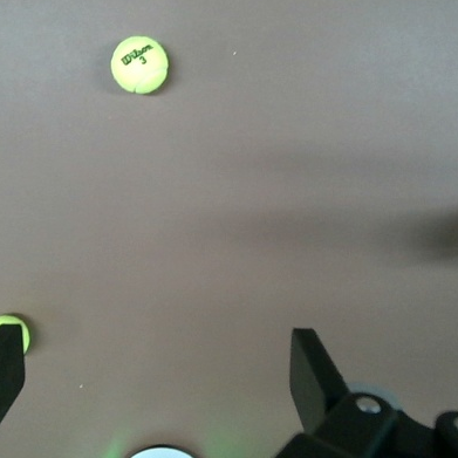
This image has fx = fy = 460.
What left/right and up/down correction puts the tennis ball at x=139, y=65 dead ahead of the jaws? Answer in cm.

Left 4.5 cm and up 16.6 cm.

Please report the distance between the lens and the tennis ball at x=139, y=65. Answer in cm.

53.2 cm.

